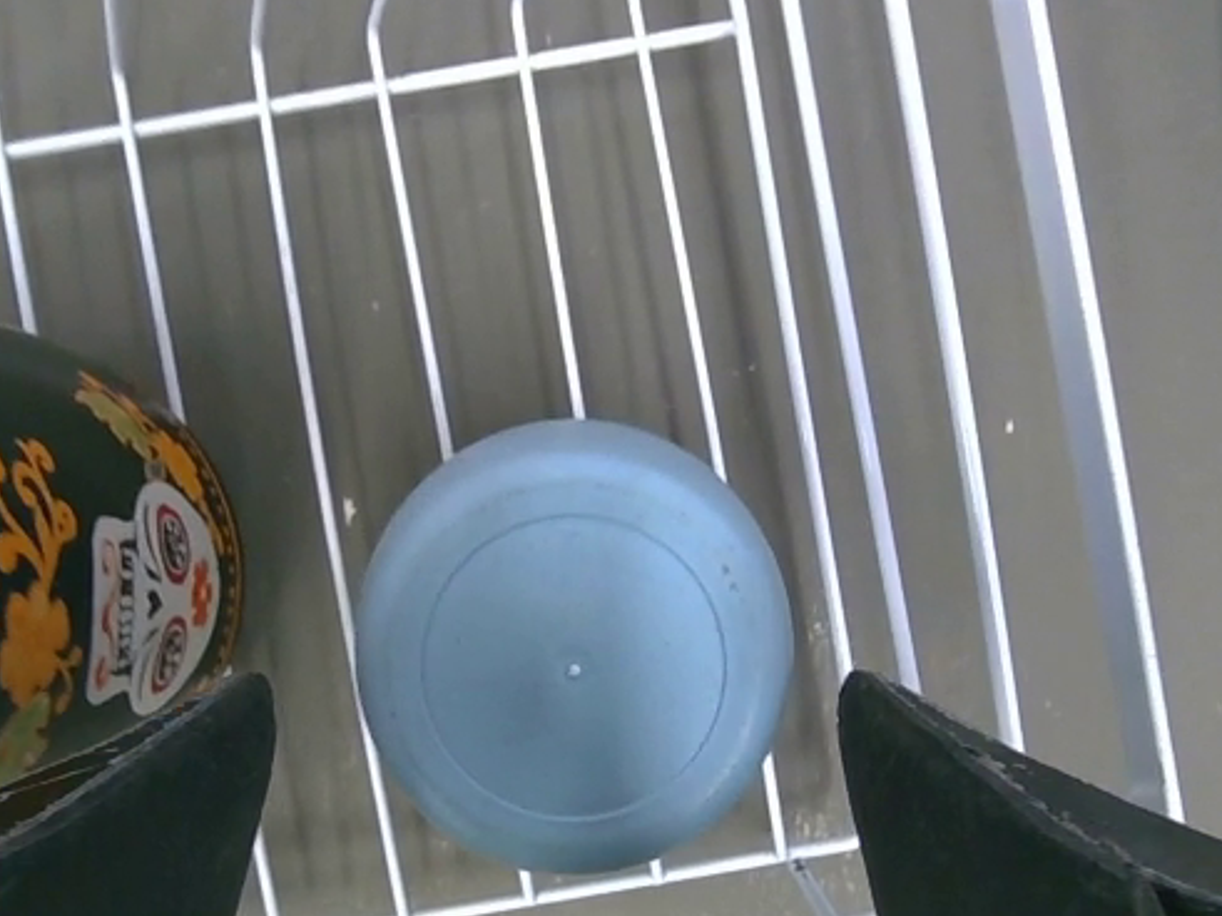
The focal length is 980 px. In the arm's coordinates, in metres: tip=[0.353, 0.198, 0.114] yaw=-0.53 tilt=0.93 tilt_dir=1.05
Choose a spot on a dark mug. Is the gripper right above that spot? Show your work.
Dark mug: at (13, 553)
Going straight down, the gripper lands at: (555, 693)
Offset right in the picture ~ -0.068 m
Offset up in the picture ~ 0.019 m
Picture right, in the arm's axes = (cos(yaw), sin(yaw)) = (cos(-0.53), sin(-0.53)) = (0.863, -0.506)
Picture up, in the arm's axes = (-sin(yaw), cos(yaw)) = (0.506, 0.863)
Move = offset right * picture right + offset up * picture up = -0.068 * (0.863, -0.506) + 0.019 * (0.506, 0.863) = (-0.049, 0.051) m
Goal = tip + move = (0.353, 0.198) + (-0.049, 0.051) = (0.304, 0.249) m
Distance to move = sqrt((-0.049)**2 + 0.051**2) = 0.071 m
Lined up (within 0.02 m)? 0.071 >= 0.02, so no
